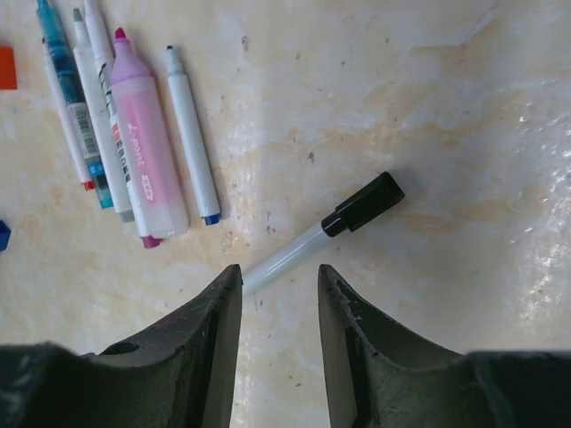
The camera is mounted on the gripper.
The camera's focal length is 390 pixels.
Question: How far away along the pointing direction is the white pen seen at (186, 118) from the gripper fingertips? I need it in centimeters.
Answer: 7.1 centimeters

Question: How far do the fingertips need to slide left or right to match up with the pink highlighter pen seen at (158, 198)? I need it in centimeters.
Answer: left by 6.2 centimeters

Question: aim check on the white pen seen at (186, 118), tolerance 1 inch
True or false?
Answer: false

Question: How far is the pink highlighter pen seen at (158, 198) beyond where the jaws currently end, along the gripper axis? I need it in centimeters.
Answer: 5.1 centimeters

